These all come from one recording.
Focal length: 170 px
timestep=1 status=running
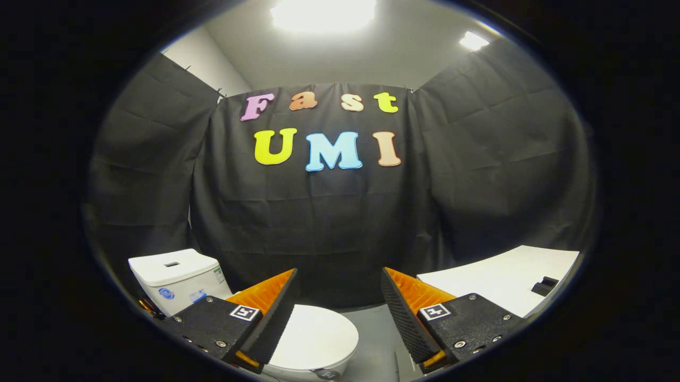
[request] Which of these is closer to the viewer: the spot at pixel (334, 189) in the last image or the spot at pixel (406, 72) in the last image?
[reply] The spot at pixel (334, 189) in the last image
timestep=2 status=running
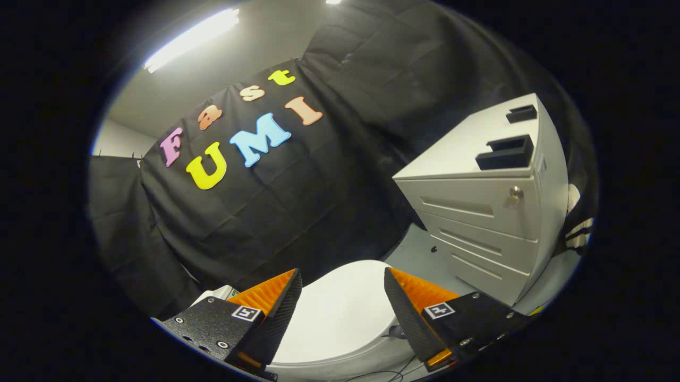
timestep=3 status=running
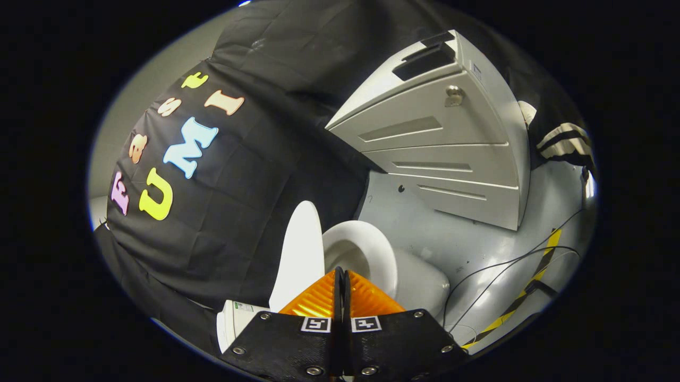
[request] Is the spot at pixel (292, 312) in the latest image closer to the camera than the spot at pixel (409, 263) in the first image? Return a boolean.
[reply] True
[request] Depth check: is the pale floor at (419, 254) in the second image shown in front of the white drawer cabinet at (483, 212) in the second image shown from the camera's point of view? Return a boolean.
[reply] False
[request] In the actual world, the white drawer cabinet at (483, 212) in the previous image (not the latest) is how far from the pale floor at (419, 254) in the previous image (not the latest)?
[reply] About 78.5cm
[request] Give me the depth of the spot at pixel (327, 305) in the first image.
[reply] About 93.9cm
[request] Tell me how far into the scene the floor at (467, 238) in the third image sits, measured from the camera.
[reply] About 49.4cm
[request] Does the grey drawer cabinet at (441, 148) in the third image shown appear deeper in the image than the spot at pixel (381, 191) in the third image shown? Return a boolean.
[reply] False
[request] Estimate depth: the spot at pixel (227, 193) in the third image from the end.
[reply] About 96.1cm
